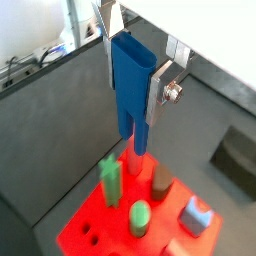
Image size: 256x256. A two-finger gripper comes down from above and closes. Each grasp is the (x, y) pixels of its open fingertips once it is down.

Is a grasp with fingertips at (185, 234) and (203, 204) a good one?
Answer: Yes

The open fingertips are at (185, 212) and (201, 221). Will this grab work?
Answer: No

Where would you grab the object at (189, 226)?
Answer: [[180, 207], [206, 233]]

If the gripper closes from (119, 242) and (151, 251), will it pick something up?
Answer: No

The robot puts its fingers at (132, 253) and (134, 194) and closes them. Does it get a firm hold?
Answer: No

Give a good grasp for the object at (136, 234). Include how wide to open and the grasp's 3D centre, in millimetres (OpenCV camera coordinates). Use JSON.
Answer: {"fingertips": [[124, 217], [153, 226]], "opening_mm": 55, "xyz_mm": [25, 129, 288]}

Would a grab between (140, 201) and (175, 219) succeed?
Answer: No

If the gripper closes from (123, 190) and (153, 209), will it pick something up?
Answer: No

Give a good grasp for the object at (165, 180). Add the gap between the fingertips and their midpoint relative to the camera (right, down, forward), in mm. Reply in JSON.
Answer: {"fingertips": [[145, 177], [175, 194]], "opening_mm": 65, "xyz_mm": [72, 88, 322]}

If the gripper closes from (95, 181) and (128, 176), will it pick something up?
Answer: Yes

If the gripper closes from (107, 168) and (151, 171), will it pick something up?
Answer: No

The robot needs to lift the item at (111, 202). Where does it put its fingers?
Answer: [[96, 180], [127, 173]]

